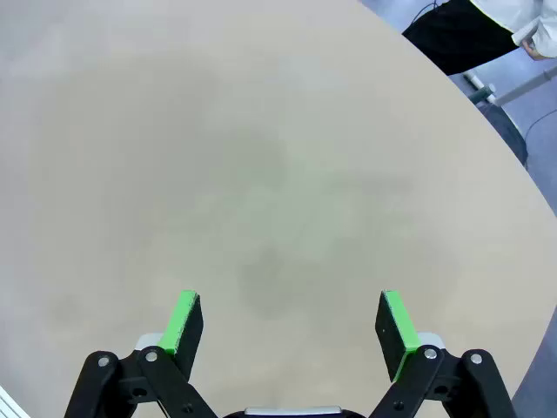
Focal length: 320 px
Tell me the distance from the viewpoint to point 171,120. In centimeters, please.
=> It's 25.9 centimeters away.
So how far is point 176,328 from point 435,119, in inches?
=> Looks like 13.0 inches.
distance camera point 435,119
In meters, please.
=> Its depth is about 0.311 meters.
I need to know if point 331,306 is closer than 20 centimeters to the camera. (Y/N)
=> N
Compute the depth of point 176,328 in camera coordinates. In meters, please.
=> I'd estimate 0.104 meters.
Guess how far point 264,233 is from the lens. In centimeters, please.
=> Close to 26.2 centimeters.
